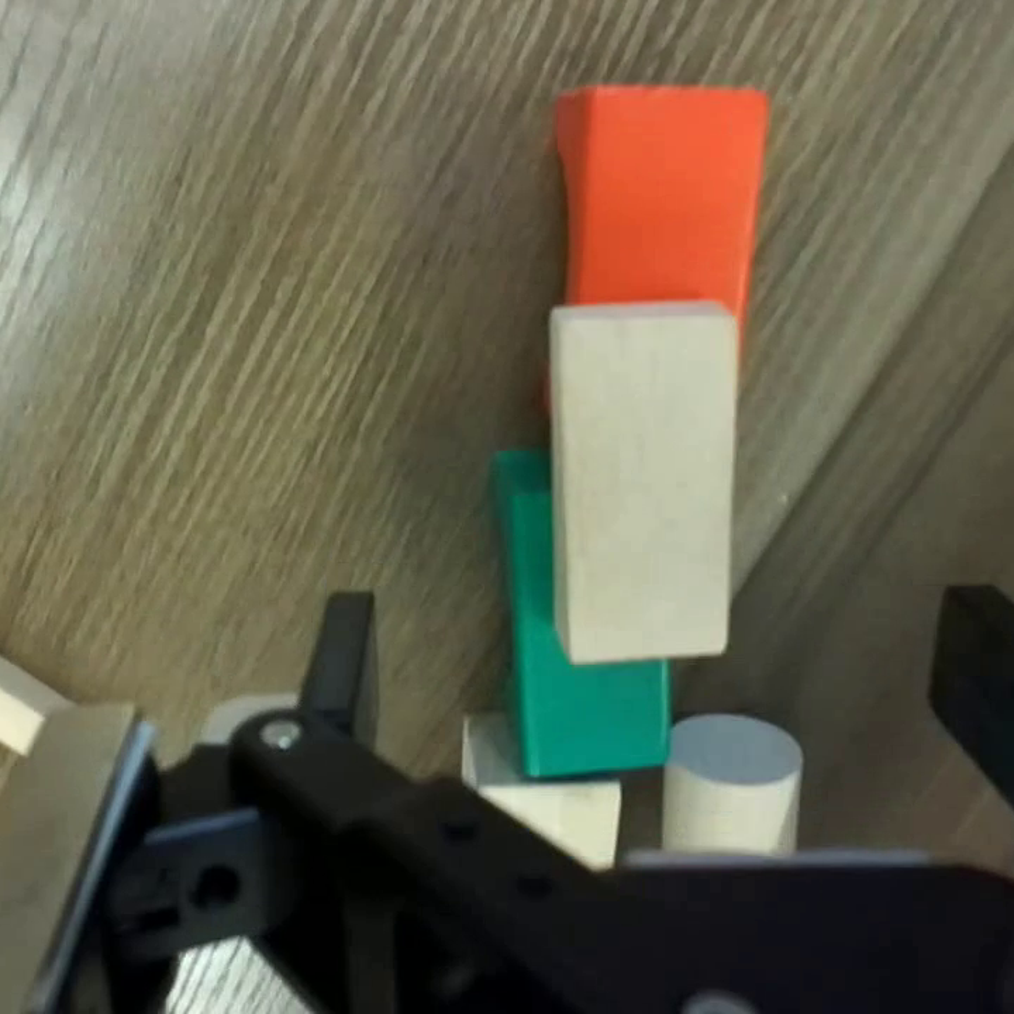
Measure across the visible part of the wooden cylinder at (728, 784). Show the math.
Real size ≈ 2.8 cm
Endpoints: (664, 780), (800, 790)
Apparent size = √((800 − 664)² + (790 − 780)²) = 136 px
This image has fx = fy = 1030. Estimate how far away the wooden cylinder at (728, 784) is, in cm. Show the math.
Distance from the camera = focal length × real size ÷ apparent size = 1030 × 2.8 ÷ 136 = 21.2 cm
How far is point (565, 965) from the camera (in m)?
0.073
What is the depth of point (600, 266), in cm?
16.9
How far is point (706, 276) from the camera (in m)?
0.171
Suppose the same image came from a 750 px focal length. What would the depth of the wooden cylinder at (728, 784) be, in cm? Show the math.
Distance from the camera = focal length × real size ÷ apparent size = 750 × 2.8 ÷ 136 = 15.4 cm
